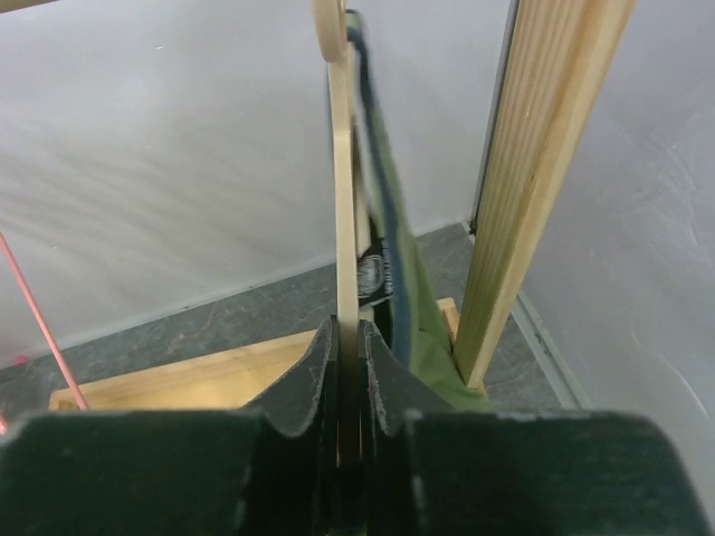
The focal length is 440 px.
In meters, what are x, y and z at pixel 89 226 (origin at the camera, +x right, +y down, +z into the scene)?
(-0.324, -0.052, 0.528)

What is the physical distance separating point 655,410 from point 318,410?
51.4 centimetres

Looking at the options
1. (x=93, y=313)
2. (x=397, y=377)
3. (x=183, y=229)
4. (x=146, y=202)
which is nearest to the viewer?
(x=397, y=377)

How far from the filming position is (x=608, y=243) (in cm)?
45.3

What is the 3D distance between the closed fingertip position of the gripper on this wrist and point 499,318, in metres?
0.217

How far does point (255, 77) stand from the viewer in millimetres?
433

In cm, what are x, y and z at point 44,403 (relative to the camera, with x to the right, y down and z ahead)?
(-46.5, 20.1, 64.5)

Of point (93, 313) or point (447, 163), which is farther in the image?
point (93, 313)

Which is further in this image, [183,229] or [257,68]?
[183,229]

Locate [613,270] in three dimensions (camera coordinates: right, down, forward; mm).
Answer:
(273, 2, 458)

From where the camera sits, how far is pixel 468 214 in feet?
2.406

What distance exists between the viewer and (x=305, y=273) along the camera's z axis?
0.713 m

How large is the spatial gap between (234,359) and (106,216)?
0.798ft

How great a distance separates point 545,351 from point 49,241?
67.5 cm

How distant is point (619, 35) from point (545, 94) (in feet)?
0.109

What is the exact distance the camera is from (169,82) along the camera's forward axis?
0.412 meters

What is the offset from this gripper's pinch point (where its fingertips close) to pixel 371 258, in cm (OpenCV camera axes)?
(0.8, -2.5, 1.9)

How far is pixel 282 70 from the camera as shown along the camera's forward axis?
17.13 inches

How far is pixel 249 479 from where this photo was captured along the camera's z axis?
3.6 centimetres

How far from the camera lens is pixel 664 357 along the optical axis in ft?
1.380

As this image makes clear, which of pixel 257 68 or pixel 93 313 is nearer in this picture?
pixel 257 68

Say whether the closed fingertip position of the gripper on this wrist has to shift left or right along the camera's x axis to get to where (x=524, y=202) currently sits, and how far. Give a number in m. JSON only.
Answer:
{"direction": "right", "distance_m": 0.089}

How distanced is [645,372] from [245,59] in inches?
20.30

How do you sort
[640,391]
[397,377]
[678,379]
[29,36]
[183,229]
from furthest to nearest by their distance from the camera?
[183,229]
[640,391]
[678,379]
[29,36]
[397,377]

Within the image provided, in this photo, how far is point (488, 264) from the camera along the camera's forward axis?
30.3 centimetres

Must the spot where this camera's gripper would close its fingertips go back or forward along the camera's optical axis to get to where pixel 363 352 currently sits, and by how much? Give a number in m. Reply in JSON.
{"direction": "back", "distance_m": 0.035}

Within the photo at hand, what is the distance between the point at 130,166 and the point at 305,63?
22.3cm
